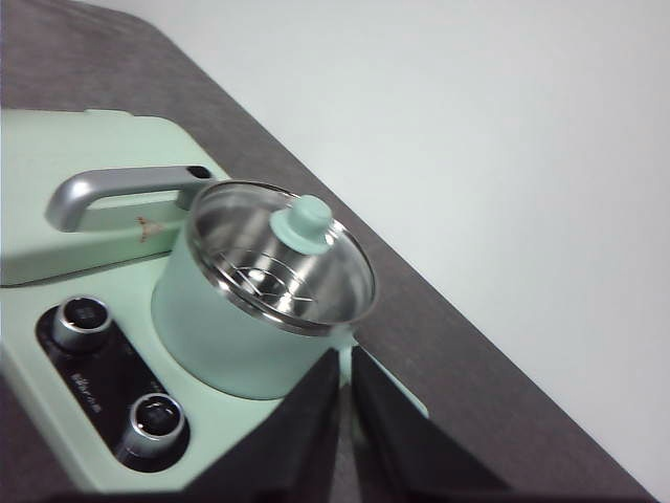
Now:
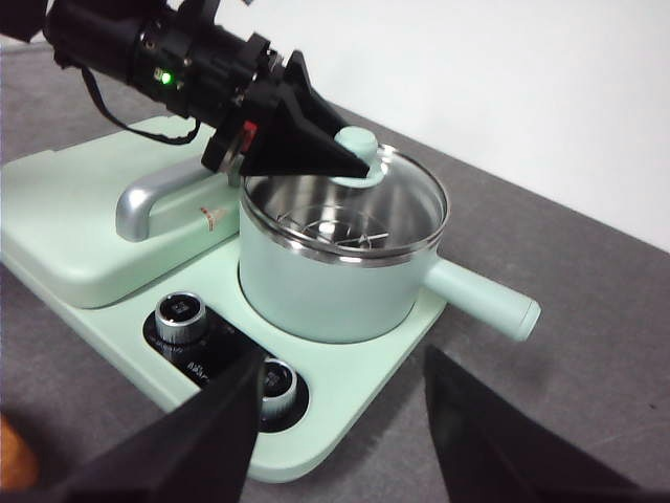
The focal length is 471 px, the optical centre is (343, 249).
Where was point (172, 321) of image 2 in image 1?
[72, 324]
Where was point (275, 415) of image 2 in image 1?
[150, 454]
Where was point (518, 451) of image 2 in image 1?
on the gripper
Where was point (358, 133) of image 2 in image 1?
[318, 205]
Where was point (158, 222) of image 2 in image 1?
[91, 218]
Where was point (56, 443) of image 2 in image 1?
out of view
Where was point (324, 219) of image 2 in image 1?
[256, 266]
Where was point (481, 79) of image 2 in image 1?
[430, 185]
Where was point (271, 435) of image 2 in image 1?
[137, 474]
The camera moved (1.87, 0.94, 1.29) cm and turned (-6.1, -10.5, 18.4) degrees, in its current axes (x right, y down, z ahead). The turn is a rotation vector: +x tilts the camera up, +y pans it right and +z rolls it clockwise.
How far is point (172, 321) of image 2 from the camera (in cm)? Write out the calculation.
Same point in image 1: (72, 324)
Lens distortion: small
Corrected for the turn = (72, 324) rotated by (6.1, 10.5, -18.4) degrees = (205, 331)
Shift in x = 205 − 172 = 33 px
Pixels from centre = 205 − 343 = -138 px
Depth = (focal length × move right − pixels from centre × move ahead) ÷ shift = (471 × 1.87 − (-138) × 1.29) ÷ 33 = (880.77 − (-178.02)) ÷ 33 = 1058.79 ÷ 33 = 32.1 cm
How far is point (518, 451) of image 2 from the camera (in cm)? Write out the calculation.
Same point in image 1: it moves with the camera, so can't triangulate
Depth ≈ 7.5 cm
